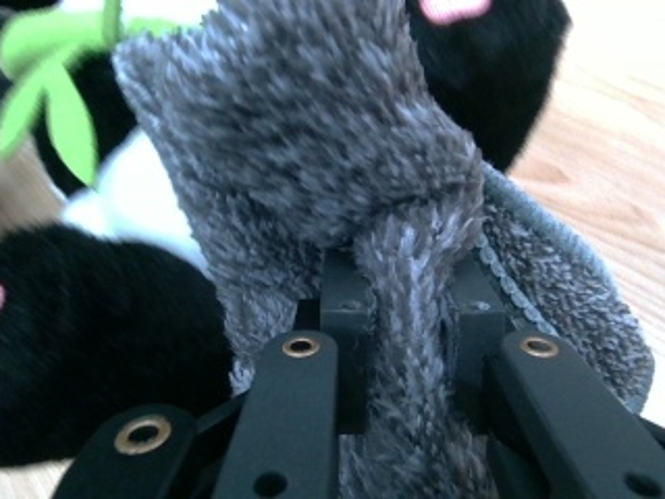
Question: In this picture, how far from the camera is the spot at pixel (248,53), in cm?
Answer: 7.5 centimeters.

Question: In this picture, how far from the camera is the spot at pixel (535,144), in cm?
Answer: 20.8 centimeters.

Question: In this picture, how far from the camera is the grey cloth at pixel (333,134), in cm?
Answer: 8.0 centimeters.

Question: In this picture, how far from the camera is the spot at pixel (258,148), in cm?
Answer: 8.2 centimeters.

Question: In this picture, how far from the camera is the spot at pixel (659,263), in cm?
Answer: 16.6 centimeters.

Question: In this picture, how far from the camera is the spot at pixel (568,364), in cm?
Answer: 6.5 centimeters.

